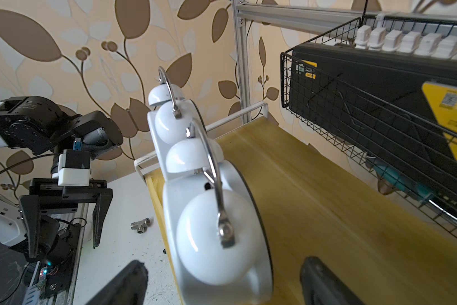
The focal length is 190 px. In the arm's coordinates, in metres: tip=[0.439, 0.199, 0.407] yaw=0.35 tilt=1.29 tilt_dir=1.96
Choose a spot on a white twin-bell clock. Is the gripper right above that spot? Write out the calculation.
White twin-bell clock: at (215, 232)
Where the gripper would land: (221, 271)
Error right in the picture ≈ 0.001 m
Error up in the picture ≈ 0.006 m
Picture right, in the arm's axes = (cos(yaw), sin(yaw)) = (cos(0.35), sin(0.35)) = (0.939, 0.343)
Picture up, in the arm's axes = (-sin(yaw), cos(yaw)) = (-0.343, 0.939)
Move = error right * picture right + error up * picture up = 0.001 * (0.939, 0.343) + 0.006 * (-0.343, 0.939) = (-0.001, 0.006) m
New position = tip + move = (0.439, 0.199) + (-0.001, 0.006) = (0.438, 0.205) m
Distance to move = sqrt((-0.001)^2 + 0.006^2) = 0.006 m
Lined up (within 0.02 m)? 0.006 < 0.02, so yes
